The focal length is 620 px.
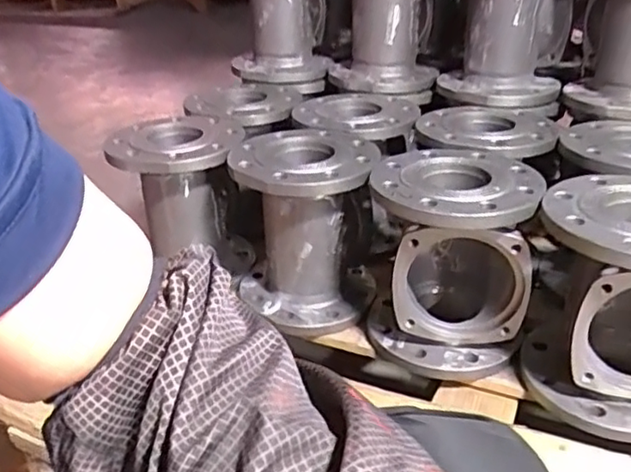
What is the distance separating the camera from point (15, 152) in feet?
0.648

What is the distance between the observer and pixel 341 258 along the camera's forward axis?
0.845 metres

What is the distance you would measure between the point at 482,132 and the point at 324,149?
0.221 m

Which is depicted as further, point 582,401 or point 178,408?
point 582,401

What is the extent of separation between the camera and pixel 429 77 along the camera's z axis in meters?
1.026

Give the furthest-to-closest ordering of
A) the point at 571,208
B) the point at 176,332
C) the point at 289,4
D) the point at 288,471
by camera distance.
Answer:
the point at 289,4 > the point at 571,208 > the point at 176,332 > the point at 288,471

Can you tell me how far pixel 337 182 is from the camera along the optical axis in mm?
730

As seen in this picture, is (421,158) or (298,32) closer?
(421,158)

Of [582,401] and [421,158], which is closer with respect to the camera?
[582,401]

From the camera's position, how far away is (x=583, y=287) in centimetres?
62.7

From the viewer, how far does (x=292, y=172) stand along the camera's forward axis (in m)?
0.741

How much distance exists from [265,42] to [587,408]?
31.05 inches

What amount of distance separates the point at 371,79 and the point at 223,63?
5.537 ft

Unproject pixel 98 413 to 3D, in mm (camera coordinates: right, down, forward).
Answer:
(-81, 66, 232)

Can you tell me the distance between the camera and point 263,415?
21.7 cm

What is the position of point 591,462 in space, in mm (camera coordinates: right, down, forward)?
(277, 227, 632)

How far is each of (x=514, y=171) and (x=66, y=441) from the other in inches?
23.96

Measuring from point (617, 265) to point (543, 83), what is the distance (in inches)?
19.09

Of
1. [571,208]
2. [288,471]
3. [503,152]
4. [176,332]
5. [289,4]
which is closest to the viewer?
[288,471]

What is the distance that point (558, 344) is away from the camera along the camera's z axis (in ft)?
2.431

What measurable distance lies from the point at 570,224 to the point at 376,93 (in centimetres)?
46.5

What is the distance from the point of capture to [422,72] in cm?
105.2

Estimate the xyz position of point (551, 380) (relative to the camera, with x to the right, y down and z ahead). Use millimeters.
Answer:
(269, 165, 715)
